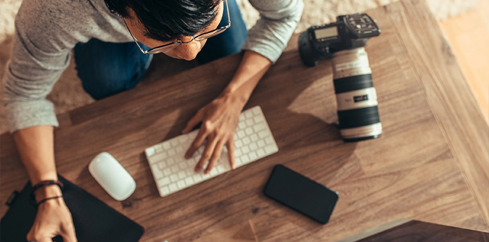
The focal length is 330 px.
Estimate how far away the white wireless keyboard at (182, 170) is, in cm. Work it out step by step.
Edges: (152, 174), (269, 127)
True size across the line of sight ~ 30.2 cm
Size in the image = sqrt((269 - 152)**2 + (174 - 127)**2) = 126 px
Depth = focal length * true size / size in the image = 330 * 30.2 / 126 = 79.1 cm
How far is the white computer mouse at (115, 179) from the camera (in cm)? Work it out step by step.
Edges: (94, 157), (130, 196)
True size across the line of sight ~ 12.1 cm
Size in the image = sqrt((130 - 94)**2 + (196 - 157)**2) = 53 px
Depth = focal length * true size / size in the image = 330 * 12.1 / 53 = 75.3 cm
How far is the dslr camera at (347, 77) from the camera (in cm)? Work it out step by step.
Edges: (339, 16), (348, 142)
True size across the line of sight ~ 28.0 cm
Size in the image = sqrt((348 - 339)**2 + (142 - 16)**2) = 126 px
Depth = focal length * true size / size in the image = 330 * 28.0 / 126 = 73.3 cm
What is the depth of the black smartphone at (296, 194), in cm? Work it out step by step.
Edges: (268, 178), (333, 210)
True size across the line of sight ~ 16.8 cm
Size in the image = sqrt((333 - 268)**2 + (210 - 178)**2) = 72 px
Depth = focal length * true size / size in the image = 330 * 16.8 / 72 = 77.0 cm
